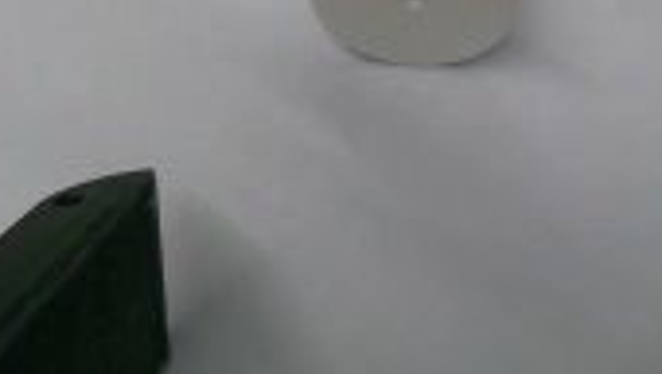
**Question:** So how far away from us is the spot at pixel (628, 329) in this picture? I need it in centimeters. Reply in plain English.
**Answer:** In camera coordinates, the spot at pixel (628, 329) has a depth of 10.1 cm.

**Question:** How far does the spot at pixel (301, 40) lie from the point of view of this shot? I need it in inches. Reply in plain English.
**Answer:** The camera is separated from the spot at pixel (301, 40) by 4.9 in.

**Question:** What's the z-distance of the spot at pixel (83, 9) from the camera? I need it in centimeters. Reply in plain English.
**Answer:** The z-distance from the camera to the spot at pixel (83, 9) is 12.9 cm.

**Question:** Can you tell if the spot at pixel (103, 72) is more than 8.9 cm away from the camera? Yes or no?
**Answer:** yes

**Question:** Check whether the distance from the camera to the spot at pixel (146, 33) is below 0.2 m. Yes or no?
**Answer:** yes

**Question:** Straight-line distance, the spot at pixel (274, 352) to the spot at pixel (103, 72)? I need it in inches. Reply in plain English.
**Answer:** The estimated distance from the spot at pixel (103, 72) to the spot at pixel (274, 352) is 1.9 in.

